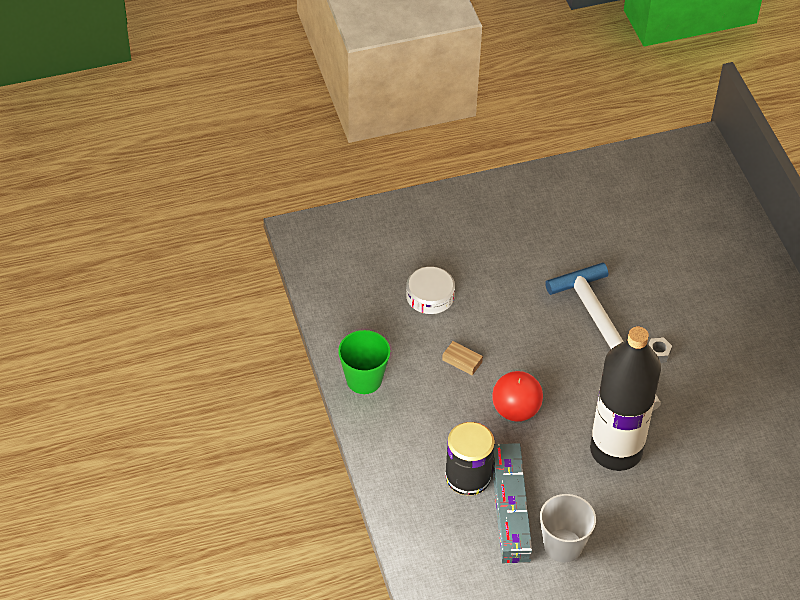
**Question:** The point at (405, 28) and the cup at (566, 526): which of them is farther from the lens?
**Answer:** point at (405, 28)

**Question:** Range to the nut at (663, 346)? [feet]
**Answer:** 10.6

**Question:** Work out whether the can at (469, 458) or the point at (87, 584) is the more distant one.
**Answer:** point at (87, 584)

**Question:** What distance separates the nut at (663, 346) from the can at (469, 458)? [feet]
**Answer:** 1.5

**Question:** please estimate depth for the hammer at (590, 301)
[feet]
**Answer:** 10.7

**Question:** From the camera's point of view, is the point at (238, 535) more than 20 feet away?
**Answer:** Nope.

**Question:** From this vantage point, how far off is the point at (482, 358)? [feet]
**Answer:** 10.5

